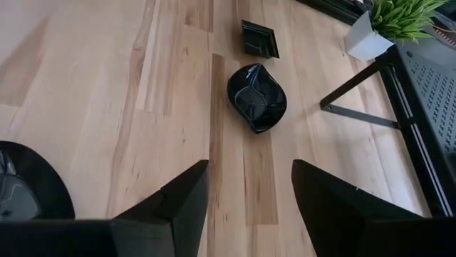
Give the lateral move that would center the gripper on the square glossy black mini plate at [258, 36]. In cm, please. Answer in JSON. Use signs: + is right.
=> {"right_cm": 3.2}
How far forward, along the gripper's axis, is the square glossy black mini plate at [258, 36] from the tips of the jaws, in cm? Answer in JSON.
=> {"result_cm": 31.1}
